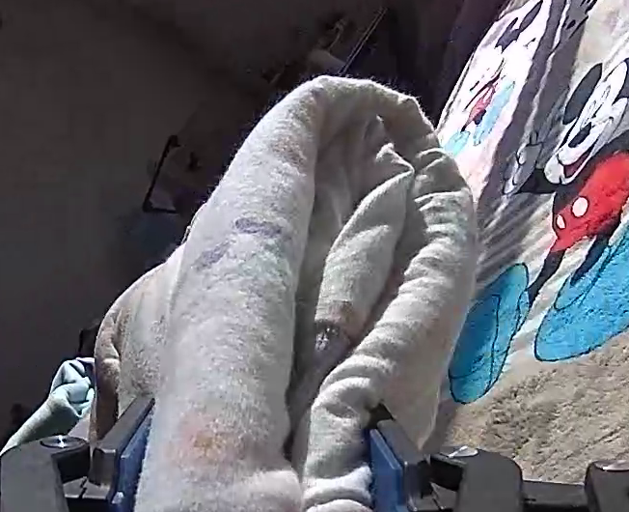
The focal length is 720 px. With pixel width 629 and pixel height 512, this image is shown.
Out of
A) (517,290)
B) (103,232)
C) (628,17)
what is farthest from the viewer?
(103,232)

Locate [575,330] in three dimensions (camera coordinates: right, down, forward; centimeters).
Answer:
(13.3, 3.8, 34.9)

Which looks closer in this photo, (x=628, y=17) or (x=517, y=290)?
(x=517, y=290)

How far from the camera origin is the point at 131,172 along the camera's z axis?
2169mm

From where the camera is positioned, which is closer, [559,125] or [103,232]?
[559,125]

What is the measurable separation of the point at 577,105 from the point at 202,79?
2029 millimetres

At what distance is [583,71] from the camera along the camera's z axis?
0.620 metres

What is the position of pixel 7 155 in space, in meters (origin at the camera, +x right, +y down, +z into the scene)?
(-0.930, -0.307, 2.038)

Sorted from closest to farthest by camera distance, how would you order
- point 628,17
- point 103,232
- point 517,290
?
point 517,290 → point 628,17 → point 103,232

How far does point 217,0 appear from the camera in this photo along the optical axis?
2.312m

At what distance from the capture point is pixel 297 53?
232.4 cm

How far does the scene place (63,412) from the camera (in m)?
0.548

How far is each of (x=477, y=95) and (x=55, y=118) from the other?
5.132 ft

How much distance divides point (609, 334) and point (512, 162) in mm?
374

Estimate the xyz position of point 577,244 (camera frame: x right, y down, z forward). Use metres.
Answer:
(0.158, -0.006, 0.412)

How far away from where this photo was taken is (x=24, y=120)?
2.119 metres

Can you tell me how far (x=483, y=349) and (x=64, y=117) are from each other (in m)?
2.017

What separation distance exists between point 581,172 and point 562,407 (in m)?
0.216

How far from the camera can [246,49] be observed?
7.905ft

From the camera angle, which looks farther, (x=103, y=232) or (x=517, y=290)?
(x=103, y=232)

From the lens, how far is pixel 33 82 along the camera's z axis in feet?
7.202

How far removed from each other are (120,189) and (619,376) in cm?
199.0

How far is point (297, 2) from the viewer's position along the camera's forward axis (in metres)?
2.191
